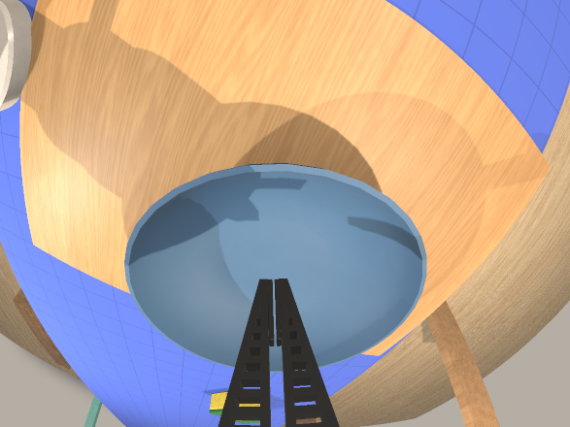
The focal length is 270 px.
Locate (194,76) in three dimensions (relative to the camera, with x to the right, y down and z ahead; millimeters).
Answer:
(-47, -72, 121)

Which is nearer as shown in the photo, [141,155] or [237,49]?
[237,49]

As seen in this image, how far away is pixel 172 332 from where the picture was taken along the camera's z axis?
0.572 feet

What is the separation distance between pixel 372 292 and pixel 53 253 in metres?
0.29

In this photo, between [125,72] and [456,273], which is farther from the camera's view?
[456,273]

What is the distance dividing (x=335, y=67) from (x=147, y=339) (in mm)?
329

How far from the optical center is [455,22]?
0.10m

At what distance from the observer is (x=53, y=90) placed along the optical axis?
0.11 metres

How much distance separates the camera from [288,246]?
17.8 centimetres

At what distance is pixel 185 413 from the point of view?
46.4 cm

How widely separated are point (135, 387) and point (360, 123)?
569 millimetres

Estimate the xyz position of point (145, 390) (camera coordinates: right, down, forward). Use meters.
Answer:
(-0.268, 0.348, 0.385)

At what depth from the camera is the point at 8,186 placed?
149 millimetres

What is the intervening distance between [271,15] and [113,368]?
1.708ft

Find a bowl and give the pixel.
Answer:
(276, 236)

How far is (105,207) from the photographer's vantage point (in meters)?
0.16

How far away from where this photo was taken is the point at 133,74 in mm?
117
